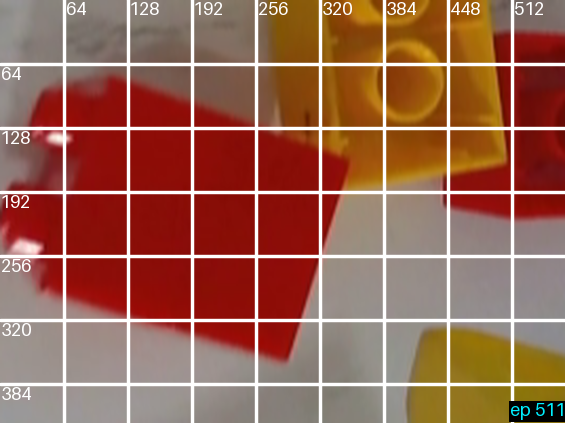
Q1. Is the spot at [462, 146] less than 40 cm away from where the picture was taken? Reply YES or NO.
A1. YES.

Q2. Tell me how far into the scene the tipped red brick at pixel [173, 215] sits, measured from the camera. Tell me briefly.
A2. Approximately 11.5 cm.

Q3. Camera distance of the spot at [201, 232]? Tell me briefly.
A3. 11.7 cm.

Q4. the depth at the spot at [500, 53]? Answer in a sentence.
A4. It's 14.6 cm away.

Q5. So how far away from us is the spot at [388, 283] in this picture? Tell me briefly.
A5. Depth: 16.7 cm.

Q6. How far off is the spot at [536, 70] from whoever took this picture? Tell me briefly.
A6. Estimated at 15.0 cm.

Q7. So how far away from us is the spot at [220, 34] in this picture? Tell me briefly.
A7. 14.7 cm or so.

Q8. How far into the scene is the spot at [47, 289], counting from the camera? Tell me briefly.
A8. Roughly 11.0 cm.

